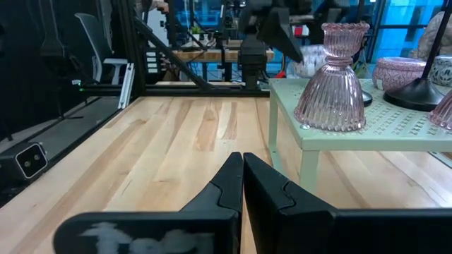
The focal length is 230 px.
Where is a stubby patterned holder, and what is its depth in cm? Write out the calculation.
Pixel: (330, 108)
Edge pixels: (329, 129), (333, 23)
Span in the image = sqrt((333 - 329)**2 + (129 - 23)**2) = 106 px
Physical span ~ 9.5 cm
Depth = focal length * physical span / span in the image = 230 * 9.5 / 106 = 20.6 cm
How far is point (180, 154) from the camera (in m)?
0.430
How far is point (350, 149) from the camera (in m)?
0.196
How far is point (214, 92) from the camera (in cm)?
74.1
